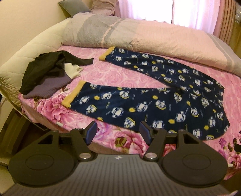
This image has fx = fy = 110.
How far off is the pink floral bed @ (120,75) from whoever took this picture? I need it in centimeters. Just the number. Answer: 66.1
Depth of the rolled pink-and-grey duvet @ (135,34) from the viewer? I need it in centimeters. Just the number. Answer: 79.4
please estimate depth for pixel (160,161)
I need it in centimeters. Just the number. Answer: 5.8
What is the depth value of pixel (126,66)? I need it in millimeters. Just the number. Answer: 682
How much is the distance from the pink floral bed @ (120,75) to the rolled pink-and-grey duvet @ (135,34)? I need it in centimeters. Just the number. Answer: 42.0
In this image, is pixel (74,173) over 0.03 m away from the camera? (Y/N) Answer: Y.
